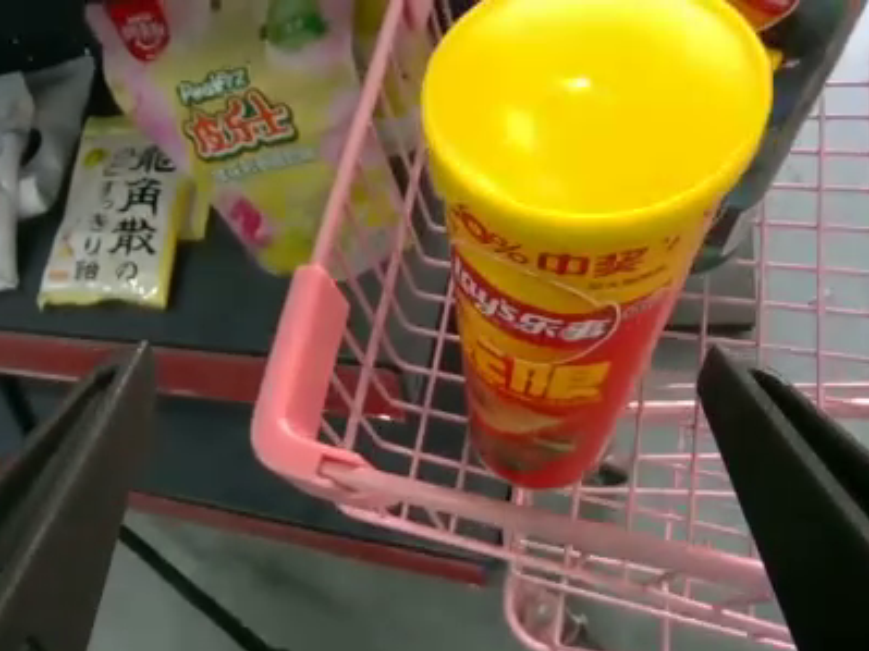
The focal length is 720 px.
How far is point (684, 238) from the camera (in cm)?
14.6
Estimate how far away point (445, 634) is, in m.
0.90
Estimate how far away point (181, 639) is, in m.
1.01
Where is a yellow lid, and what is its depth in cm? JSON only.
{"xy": [597, 96], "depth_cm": 13.7}
